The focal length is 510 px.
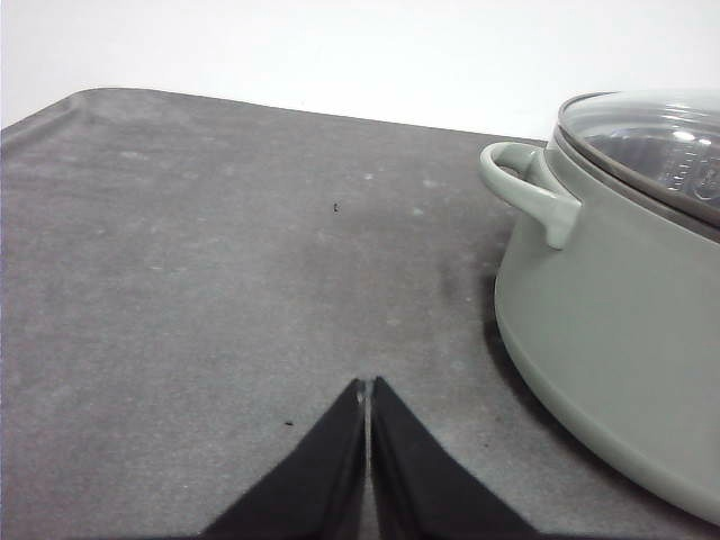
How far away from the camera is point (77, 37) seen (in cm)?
66.3

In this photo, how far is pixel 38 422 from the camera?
24.4 cm

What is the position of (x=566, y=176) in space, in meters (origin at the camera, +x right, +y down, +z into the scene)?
(0.089, -0.043, 0.239)

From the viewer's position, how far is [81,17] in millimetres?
651

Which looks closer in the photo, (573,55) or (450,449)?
(450,449)

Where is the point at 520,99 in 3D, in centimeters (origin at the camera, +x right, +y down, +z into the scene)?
(20.4, -23.8, 71.8)

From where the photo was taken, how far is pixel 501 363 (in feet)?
1.05

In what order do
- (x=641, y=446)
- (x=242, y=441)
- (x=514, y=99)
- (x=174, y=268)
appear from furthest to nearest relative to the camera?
(x=514, y=99) > (x=174, y=268) > (x=242, y=441) > (x=641, y=446)

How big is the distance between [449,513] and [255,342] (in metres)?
0.25

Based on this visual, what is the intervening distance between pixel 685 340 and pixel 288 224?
1.037 feet

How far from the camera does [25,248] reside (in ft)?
1.18

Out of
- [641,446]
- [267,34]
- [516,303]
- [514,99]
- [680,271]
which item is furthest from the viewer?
[514,99]

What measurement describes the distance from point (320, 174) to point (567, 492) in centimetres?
38.5

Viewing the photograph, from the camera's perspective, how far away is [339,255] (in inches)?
15.91

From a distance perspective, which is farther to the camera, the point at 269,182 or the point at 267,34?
the point at 267,34

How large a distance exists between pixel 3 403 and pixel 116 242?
0.510 feet

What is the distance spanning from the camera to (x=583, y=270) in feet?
0.74

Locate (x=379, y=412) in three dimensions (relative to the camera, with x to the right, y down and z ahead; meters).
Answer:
(0.001, 0.030, 0.107)

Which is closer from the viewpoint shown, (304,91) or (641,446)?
(641,446)

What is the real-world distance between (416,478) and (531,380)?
0.20 m

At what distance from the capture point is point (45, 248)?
1.190 ft

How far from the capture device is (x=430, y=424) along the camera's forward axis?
0.893ft

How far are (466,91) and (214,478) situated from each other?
62.1 centimetres
